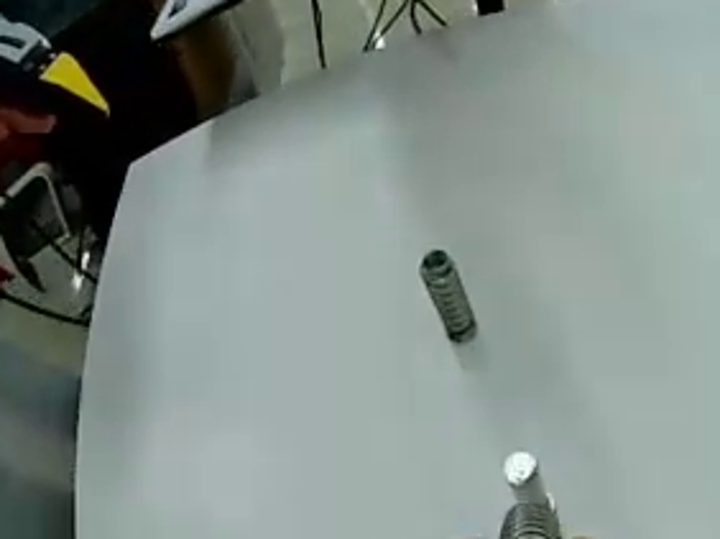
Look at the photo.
| distance camera to point [254, 420] | 28.4 cm |
| measured depth of point [562, 31] | 43.6 cm |
| point [325, 300] z distance from camera | 31.9 cm |
| distance from camera to point [568, 144] | 33.5 cm |
| front-most of point [652, 394], point [210, 228] | Point [652, 394] |
| point-to-point distance point [254, 420]–point [568, 144] | 26.0 cm |
| estimated depth of point [532, 16] | 47.2 cm |
